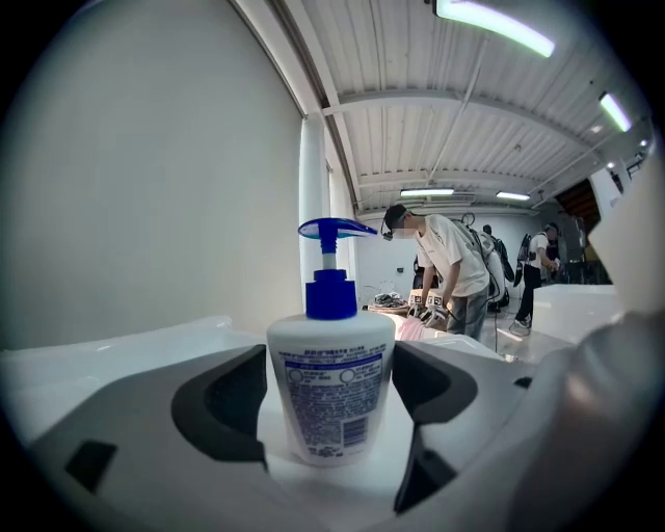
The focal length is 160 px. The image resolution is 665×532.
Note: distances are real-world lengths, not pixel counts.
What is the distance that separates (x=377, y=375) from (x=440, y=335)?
91.4cm

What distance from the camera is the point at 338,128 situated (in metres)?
1.530

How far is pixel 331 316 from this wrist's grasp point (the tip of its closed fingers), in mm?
53

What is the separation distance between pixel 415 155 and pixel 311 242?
8.489 feet

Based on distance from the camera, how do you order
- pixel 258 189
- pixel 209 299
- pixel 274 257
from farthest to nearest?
pixel 274 257 → pixel 258 189 → pixel 209 299

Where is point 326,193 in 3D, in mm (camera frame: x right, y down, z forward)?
(-47, -623, 1270)

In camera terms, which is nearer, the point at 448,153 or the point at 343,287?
the point at 343,287

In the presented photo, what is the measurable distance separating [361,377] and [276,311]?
2.586 ft

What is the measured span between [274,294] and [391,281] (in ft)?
11.953

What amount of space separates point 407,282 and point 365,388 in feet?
13.998

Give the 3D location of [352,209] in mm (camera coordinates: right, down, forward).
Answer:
(480, -1342, 3537)

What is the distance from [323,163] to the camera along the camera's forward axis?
1.247 meters

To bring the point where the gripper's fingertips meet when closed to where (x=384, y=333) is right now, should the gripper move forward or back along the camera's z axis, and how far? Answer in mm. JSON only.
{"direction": "back", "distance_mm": 44}

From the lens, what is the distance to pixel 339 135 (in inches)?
68.73

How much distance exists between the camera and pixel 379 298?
2.033m

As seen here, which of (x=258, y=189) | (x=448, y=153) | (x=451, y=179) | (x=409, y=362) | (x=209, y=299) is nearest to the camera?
(x=409, y=362)

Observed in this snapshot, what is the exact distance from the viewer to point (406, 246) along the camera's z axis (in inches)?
149.51

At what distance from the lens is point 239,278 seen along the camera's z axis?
53.8 centimetres

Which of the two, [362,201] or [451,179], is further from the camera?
[362,201]

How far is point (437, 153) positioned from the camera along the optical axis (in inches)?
80.65

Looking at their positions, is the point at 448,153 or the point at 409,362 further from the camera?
the point at 448,153

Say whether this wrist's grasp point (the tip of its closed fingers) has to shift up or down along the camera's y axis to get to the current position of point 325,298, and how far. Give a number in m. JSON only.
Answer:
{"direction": "up", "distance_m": 0.039}

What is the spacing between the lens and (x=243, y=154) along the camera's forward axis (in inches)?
21.38

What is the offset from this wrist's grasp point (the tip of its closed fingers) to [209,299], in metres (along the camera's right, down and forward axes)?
(-0.383, 0.049, 0.292)

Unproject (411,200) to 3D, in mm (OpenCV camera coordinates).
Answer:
(2021, -1689, 3555)

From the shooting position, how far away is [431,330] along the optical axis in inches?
31.50

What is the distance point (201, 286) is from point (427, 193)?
3.749 metres
